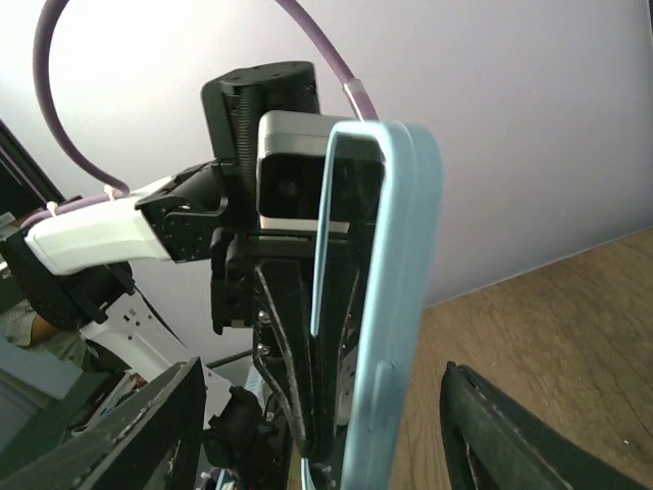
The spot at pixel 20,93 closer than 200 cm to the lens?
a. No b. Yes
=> b
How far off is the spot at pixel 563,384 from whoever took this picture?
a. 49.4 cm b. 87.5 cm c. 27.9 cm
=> a
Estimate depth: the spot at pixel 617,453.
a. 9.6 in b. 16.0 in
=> b
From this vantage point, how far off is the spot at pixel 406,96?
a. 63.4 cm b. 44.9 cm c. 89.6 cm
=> a
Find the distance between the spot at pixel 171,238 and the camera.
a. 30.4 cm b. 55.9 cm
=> a
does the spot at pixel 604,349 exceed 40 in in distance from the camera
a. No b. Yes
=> a
